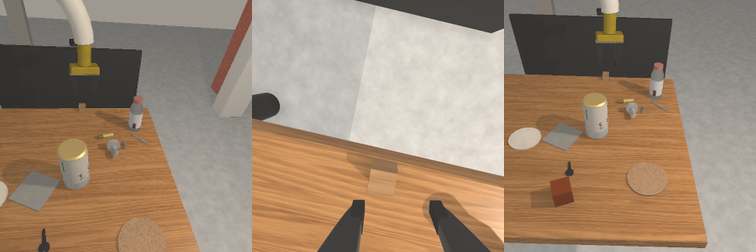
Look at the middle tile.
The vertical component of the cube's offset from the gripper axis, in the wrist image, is 8 mm up.
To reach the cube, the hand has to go left.
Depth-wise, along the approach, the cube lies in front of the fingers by 32 mm.
